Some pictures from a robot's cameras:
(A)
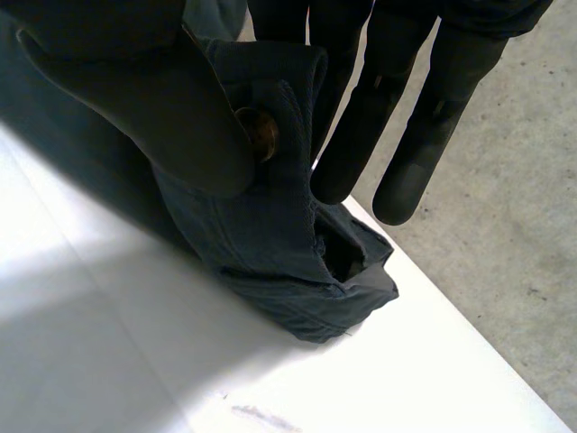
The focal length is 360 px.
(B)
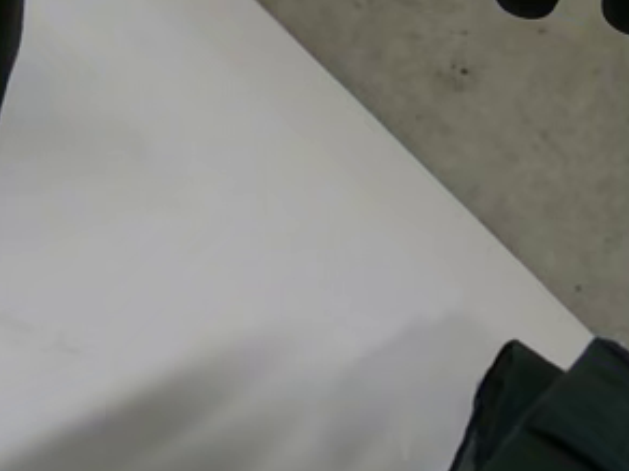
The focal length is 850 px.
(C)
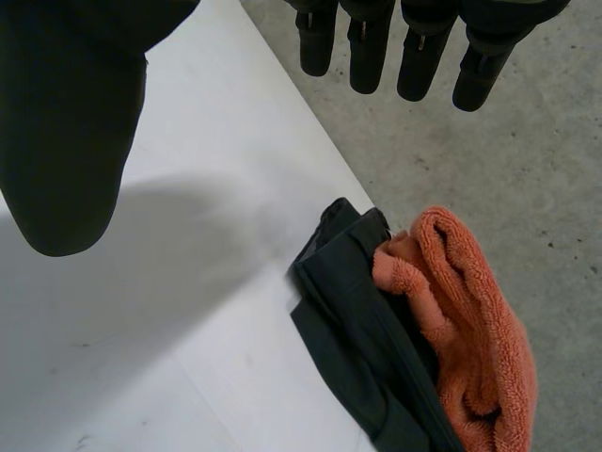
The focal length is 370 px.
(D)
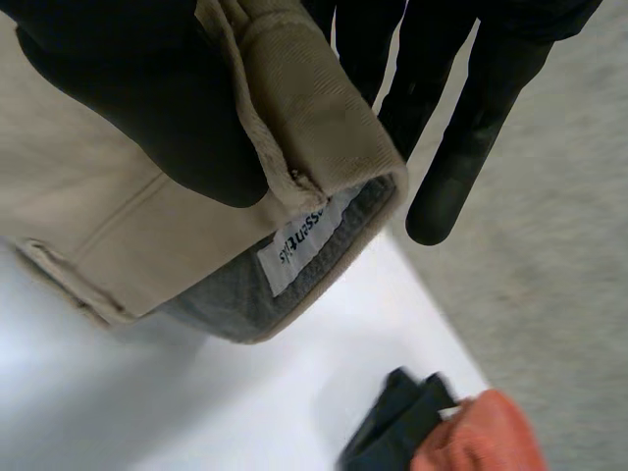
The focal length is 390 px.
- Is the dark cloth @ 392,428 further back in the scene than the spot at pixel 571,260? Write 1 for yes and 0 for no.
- 0
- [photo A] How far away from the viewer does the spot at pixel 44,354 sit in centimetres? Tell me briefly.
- It's 12.4 centimeters away.
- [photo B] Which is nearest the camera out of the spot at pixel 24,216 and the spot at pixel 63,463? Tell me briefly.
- The spot at pixel 63,463 is in front.
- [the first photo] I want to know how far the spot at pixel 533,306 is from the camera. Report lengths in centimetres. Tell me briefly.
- 55.1 centimeters, roughly.
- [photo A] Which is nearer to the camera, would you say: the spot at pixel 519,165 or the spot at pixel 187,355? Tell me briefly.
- Closer: the spot at pixel 187,355
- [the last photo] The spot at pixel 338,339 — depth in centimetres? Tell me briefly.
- It's about 44.6 centimeters away.
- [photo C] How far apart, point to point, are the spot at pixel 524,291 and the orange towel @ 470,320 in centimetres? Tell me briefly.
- It comes to 46.4 centimeters.
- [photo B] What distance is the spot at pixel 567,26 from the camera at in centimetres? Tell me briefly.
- Depth: 64.2 centimeters.
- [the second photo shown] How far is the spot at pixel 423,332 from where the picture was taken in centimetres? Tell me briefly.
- The camera is 44.5 centimeters from the spot at pixel 423,332.
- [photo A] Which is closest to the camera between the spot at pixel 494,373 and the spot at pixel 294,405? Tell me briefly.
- The spot at pixel 294,405 is closest.
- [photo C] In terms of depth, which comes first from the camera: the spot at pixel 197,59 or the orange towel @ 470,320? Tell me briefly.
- Looks like the orange towel @ 470,320.
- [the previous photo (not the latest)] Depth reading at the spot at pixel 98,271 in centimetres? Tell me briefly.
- Roughly 16.7 centimeters.
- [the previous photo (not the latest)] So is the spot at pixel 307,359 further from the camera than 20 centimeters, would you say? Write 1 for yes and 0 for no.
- 1
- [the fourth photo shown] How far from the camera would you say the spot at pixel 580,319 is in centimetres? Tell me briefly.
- It's roughly 58.4 centimeters from the lens.
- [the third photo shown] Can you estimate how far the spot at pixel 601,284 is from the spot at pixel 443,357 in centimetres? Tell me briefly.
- That's roughly 49.0 centimeters.
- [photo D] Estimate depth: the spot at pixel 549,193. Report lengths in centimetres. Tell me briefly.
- Around 58.3 centimeters.
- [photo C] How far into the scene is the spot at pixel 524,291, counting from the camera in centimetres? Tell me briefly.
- I'd say 63.3 centimeters.
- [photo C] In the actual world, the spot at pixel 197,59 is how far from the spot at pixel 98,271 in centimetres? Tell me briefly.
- 27.4 centimeters or so.
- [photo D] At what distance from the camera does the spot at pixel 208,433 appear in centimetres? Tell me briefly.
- Somewhere near 28.4 centimeters.
